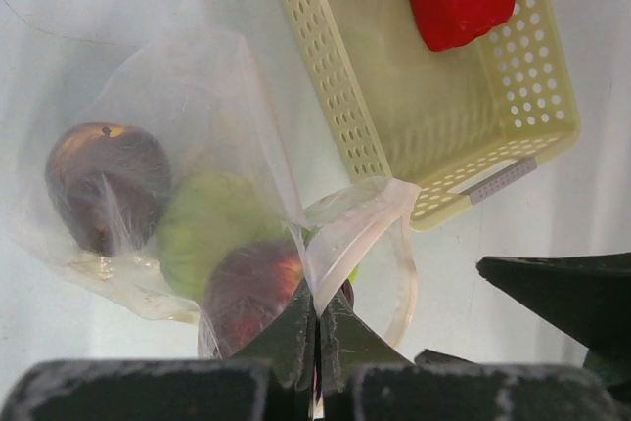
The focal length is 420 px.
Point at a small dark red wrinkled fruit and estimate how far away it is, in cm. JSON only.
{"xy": [107, 165], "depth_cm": 29.6}
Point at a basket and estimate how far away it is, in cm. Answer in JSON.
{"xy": [450, 119], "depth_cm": 42.5}
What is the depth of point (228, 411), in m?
0.03
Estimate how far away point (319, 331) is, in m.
0.10
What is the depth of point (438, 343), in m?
0.45
